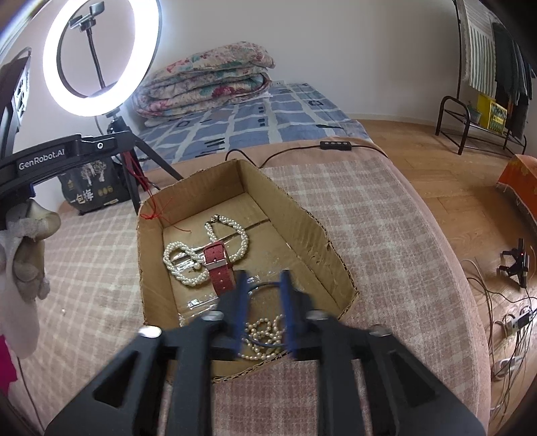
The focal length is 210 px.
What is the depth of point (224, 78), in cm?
78.6
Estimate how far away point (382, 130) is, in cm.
119.2
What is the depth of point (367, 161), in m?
0.349
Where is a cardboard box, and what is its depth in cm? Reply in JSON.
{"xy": [286, 236], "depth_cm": 25.0}
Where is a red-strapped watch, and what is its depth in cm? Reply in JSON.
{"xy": [218, 265], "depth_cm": 17.7}
